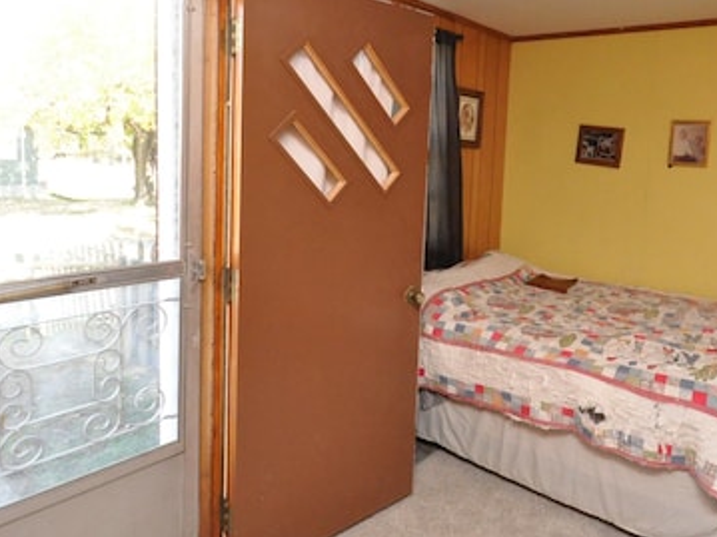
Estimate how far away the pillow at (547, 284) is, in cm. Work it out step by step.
Endpoints: (525, 279), (573, 287)
Real span: about 30.8 cm
Span in pixels = sqrt((573 - 525)^2 + (287 - 279)^2) = 49 px
Focal length: about 560 px
Depth = focal length * real span / span in pixels = 560 * 30.8 / 49 = 352.0 cm
